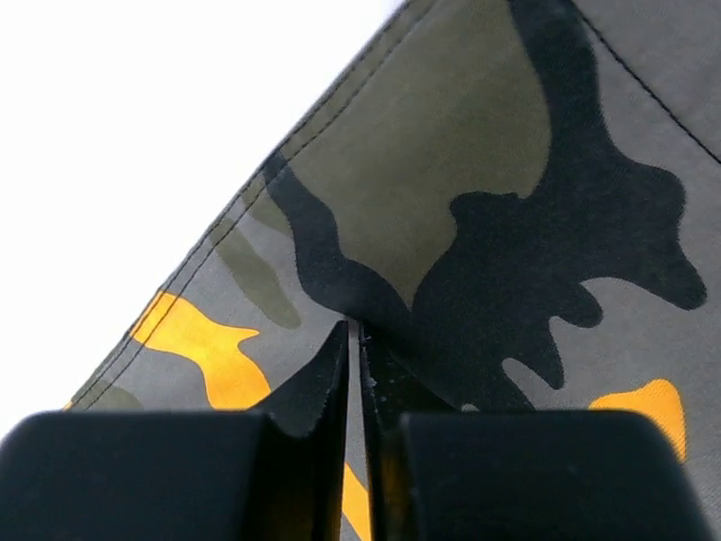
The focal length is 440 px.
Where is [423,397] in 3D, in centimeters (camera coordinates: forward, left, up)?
(8.5, -1.3, -2.4)

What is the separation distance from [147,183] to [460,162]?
0.126m

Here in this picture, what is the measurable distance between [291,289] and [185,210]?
0.053m

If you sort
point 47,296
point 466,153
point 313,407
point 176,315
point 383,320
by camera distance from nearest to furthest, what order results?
point 313,407
point 466,153
point 383,320
point 176,315
point 47,296

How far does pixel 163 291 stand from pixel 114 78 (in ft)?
0.289

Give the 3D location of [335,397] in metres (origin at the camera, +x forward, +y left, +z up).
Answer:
(0.093, 0.005, -0.027)

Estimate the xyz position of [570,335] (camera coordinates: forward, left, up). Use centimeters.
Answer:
(13.1, -6.4, -1.9)

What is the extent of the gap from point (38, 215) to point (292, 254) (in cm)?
14.3

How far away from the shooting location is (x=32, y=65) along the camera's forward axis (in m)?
0.192

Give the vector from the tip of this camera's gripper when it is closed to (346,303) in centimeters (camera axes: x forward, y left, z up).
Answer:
(1.2, 0.2, 0.9)

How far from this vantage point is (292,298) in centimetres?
16.9

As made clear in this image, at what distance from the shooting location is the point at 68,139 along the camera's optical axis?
19.3 cm

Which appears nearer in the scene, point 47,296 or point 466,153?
point 466,153

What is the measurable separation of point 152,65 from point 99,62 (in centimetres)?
2.9

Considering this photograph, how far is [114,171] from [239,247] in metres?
0.068

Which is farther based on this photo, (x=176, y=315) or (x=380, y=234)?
(x=176, y=315)

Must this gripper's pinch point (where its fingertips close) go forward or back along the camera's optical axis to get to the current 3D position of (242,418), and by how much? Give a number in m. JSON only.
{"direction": "back", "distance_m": 0.113}

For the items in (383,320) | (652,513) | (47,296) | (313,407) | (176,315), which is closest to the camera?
(652,513)

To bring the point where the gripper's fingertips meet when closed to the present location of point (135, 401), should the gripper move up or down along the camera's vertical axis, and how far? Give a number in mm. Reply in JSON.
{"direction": "down", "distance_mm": 43}

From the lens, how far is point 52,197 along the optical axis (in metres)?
0.206

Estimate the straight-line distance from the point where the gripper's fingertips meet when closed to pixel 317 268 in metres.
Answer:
0.029

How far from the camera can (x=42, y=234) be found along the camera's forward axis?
21.6 cm

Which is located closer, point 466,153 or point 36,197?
point 466,153

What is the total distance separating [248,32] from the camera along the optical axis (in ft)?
0.477

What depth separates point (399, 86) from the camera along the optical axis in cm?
13.3

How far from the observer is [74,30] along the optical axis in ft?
0.581

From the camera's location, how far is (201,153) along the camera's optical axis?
6.48 inches
